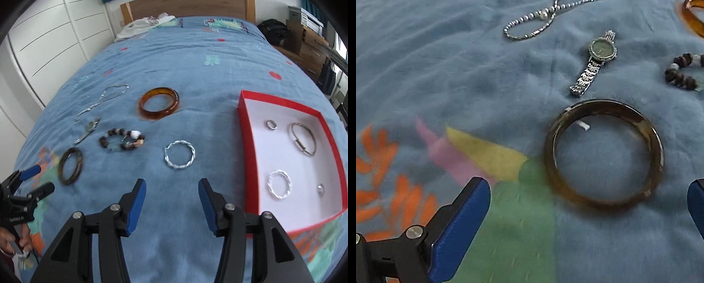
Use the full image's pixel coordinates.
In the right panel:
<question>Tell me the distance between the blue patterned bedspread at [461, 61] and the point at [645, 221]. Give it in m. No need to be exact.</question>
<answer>Somewhere around 0.18 m.</answer>
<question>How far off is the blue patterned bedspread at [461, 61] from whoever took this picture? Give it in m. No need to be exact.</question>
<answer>The camera is 0.20 m from the blue patterned bedspread at [461, 61].</answer>
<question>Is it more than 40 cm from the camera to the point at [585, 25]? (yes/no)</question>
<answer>no</answer>
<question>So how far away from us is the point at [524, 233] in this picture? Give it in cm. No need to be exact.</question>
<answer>About 14 cm.</answer>
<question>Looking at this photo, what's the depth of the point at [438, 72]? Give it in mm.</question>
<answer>Looks like 197 mm.</answer>
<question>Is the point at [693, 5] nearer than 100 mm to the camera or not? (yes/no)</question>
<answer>no</answer>
